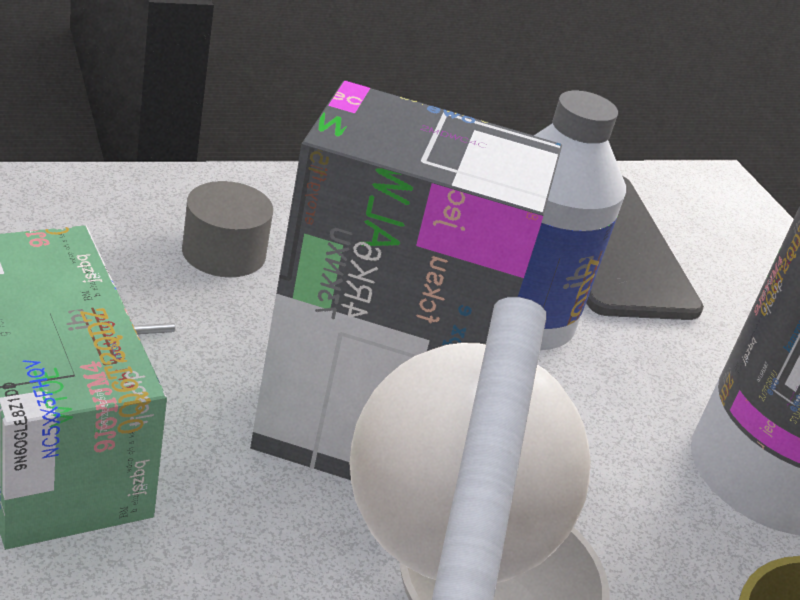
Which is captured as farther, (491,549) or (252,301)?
(252,301)

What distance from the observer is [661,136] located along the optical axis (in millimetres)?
2559

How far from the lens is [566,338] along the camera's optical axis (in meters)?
0.656

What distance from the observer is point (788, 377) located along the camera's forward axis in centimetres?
53.5

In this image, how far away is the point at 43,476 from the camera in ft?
1.510

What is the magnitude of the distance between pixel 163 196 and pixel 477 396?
18.76 inches

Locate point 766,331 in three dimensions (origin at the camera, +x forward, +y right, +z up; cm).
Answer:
(54.3, 16.6, -1.4)

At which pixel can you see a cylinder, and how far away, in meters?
(227, 228), 0.628 meters

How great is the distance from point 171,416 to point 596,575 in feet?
0.674

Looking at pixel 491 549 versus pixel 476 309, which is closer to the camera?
pixel 491 549

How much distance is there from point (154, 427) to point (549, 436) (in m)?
0.245

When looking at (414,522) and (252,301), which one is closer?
(414,522)

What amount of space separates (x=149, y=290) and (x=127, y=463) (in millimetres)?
166

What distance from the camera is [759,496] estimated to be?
22.35 inches

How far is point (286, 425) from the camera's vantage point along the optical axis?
0.534m

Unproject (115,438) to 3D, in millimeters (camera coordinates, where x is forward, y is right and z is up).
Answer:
(465, -110, -54)

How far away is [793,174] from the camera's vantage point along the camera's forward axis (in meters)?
2.538

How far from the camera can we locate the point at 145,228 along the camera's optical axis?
0.668m
